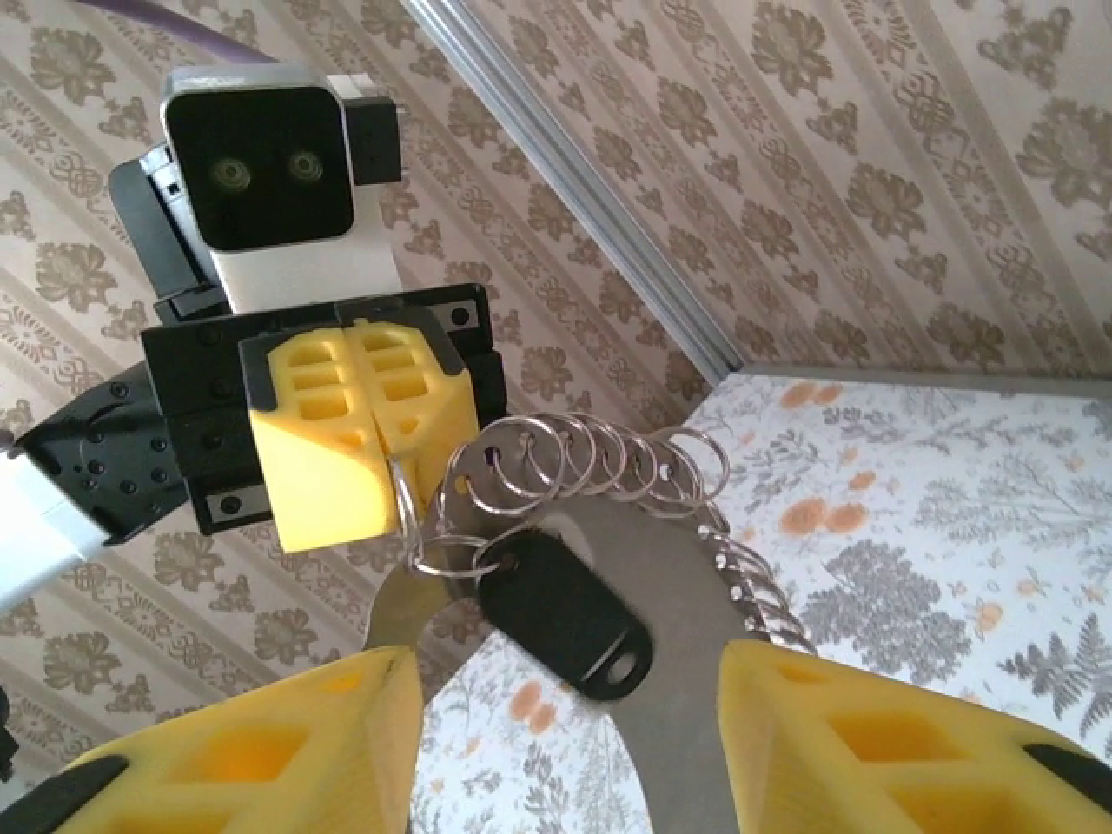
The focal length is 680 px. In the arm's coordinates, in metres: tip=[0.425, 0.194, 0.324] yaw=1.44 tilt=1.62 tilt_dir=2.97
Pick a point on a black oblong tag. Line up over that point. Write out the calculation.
Black oblong tag: at (549, 603)
Spot straight below the gripper: below the image
Error right in the image ≈ -0.022 m
Error up in the image ≈ 0.058 m
Image right, in the arm's axes = (cos(yaw), sin(yaw)) = (cos(1.44), sin(1.44)) = (0.130, 0.991)
Image up, in the arm's axes = (-sin(yaw), cos(yaw)) = (-0.991, 0.130)
Move = error right · image right + error up · image up = -0.022 · (0.130, 0.991) + 0.058 · (-0.991, 0.130) = (-0.060, -0.014) m
Target = tip + move = (0.425, 0.194) + (-0.060, -0.014) = (0.365, 0.180) m
Length of the move = √((-0.060)² + (-0.014)²) = 0.062 m
Lined up already (within 0.02 m)? 0.062 ≥ 0.02, so no
